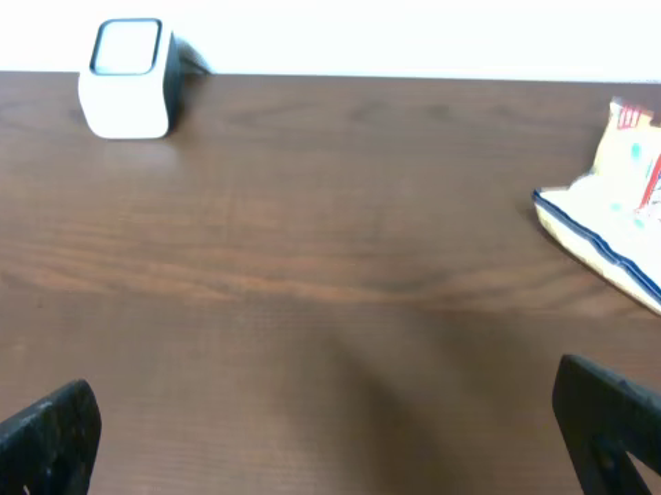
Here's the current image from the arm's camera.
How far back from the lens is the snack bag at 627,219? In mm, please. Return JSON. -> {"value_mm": 328}
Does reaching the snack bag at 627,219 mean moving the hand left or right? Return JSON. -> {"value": "right"}
